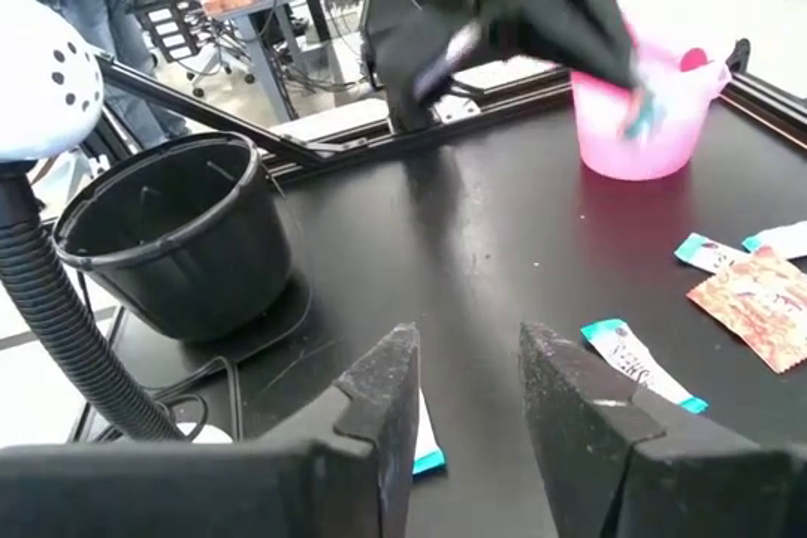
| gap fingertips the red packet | 34 centimetres |
